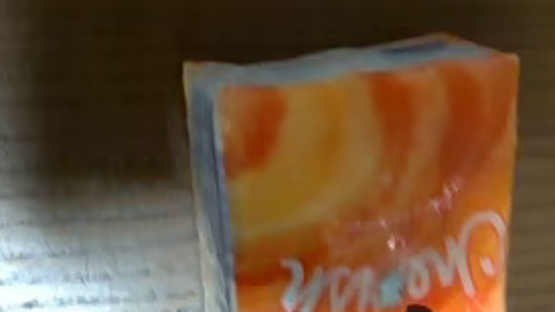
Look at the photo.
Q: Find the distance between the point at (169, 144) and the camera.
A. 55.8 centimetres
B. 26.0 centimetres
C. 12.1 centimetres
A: C
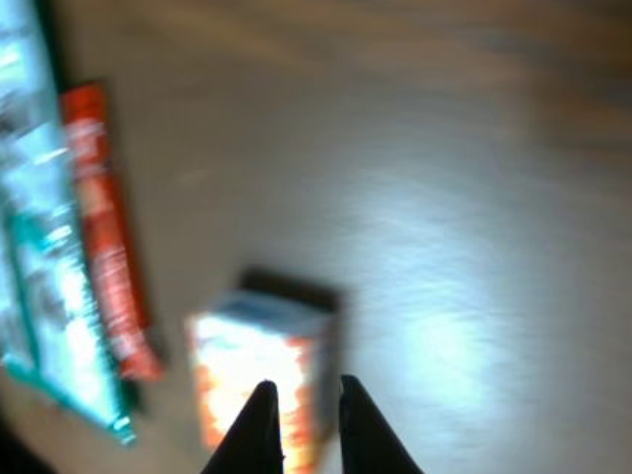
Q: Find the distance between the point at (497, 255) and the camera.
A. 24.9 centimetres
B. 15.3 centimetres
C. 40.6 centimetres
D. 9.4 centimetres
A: B
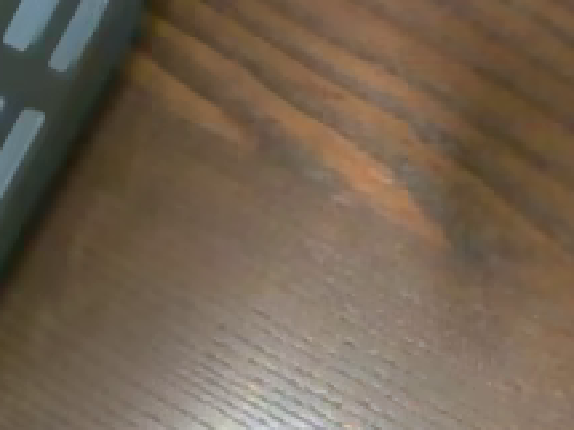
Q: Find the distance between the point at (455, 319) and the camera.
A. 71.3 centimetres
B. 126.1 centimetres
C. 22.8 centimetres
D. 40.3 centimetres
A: C
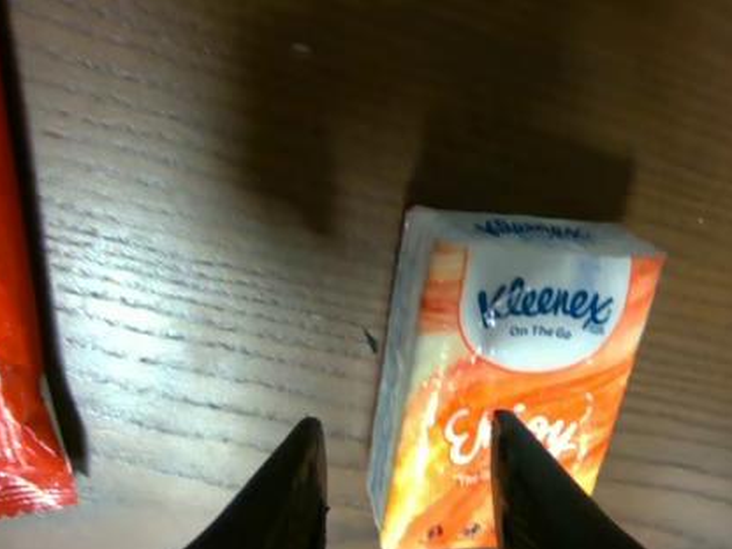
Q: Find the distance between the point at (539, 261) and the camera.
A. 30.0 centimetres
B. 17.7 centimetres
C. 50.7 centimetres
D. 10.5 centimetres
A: D
